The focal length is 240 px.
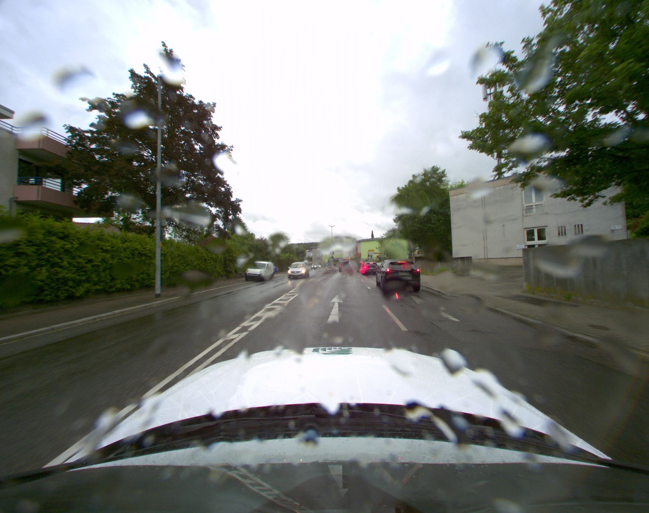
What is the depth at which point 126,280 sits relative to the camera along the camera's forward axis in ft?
36.7

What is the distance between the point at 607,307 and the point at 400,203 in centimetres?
3154

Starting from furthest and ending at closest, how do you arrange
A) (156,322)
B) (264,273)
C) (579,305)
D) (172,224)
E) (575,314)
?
(264,273) → (172,224) → (156,322) → (579,305) → (575,314)

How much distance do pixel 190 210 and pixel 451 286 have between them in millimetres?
18480

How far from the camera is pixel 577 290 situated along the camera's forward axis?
7481mm

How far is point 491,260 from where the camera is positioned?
82.6ft

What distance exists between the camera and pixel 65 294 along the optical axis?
873 cm

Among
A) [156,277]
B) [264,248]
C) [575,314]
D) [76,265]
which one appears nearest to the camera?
[575,314]

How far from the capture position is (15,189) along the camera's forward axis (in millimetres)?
13133

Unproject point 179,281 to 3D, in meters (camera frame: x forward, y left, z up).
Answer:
(14.78, 9.12, -1.57)

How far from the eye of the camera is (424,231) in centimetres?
3163

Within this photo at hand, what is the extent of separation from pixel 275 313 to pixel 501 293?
8.84 meters

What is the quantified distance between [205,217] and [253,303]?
55.1 ft

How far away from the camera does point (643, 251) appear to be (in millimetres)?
5820

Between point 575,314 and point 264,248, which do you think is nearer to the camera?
point 575,314

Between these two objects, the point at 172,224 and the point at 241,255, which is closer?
the point at 172,224

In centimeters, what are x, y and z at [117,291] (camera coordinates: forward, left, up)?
(1103, 961, -162)

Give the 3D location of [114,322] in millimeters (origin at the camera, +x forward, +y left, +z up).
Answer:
(6850, 6056, -1865)

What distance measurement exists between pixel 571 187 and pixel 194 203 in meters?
21.9

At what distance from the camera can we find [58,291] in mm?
8542

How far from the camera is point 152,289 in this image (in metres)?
13.1

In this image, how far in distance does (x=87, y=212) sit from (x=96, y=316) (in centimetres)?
1283

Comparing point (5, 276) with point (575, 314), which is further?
point (5, 276)
